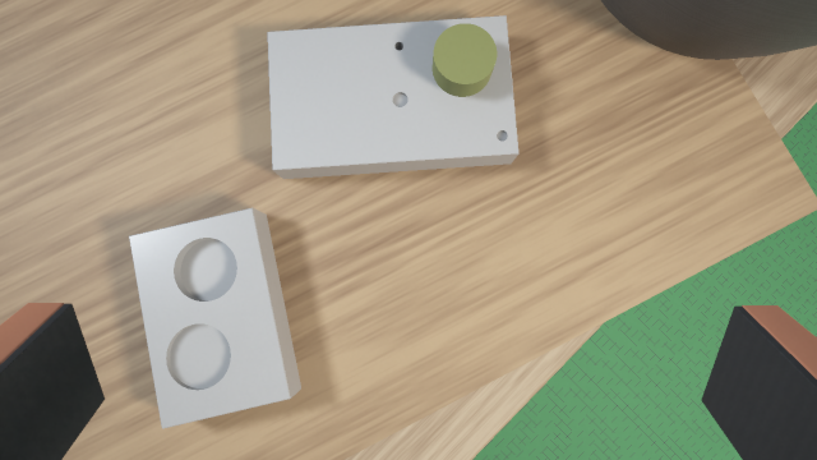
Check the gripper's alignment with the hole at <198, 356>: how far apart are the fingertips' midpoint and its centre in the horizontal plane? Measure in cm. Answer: 13
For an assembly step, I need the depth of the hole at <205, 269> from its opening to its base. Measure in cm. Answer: 1
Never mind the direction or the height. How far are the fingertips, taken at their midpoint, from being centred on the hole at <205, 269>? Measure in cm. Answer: 12
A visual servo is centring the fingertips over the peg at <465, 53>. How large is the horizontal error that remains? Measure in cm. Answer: 15
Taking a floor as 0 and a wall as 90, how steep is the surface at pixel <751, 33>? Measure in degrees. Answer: 78
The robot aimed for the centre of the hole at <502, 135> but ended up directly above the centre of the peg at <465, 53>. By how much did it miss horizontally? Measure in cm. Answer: 5
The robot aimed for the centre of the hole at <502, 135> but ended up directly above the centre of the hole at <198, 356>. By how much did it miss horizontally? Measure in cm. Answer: 22
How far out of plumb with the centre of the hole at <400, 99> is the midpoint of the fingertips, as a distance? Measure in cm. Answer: 12
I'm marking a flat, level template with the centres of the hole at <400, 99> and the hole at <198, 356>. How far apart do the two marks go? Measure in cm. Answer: 19
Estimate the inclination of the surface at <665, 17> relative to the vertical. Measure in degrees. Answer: 14
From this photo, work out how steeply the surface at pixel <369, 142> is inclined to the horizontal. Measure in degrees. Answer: 0
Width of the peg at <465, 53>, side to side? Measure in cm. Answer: 4
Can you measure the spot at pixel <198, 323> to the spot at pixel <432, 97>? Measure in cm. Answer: 19
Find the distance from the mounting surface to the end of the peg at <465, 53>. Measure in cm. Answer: 2
